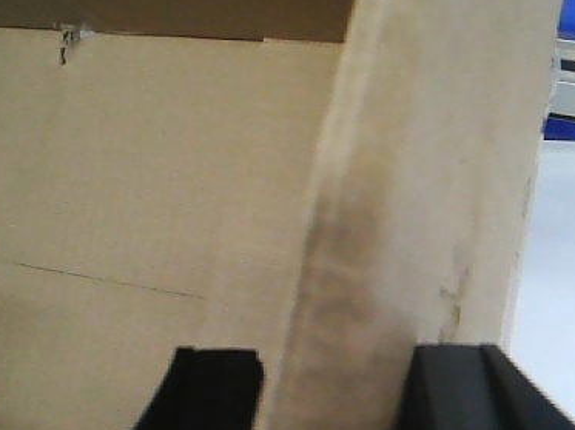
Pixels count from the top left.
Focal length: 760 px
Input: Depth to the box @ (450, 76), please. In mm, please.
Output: 112 mm
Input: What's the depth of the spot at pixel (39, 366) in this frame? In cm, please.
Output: 39 cm
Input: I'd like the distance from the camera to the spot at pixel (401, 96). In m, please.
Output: 0.09 m
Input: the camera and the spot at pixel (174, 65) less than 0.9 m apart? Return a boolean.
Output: true
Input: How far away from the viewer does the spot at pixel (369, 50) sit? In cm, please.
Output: 9 cm
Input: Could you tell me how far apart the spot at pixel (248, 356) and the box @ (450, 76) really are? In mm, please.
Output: 50 mm
